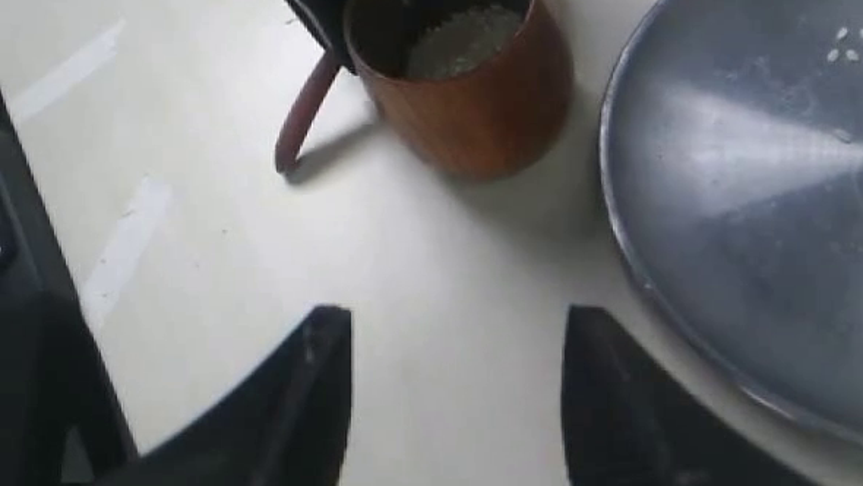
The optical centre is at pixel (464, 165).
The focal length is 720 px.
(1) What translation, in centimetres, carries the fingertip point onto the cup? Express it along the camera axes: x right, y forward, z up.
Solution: [0.7, 11.6, 4.6]
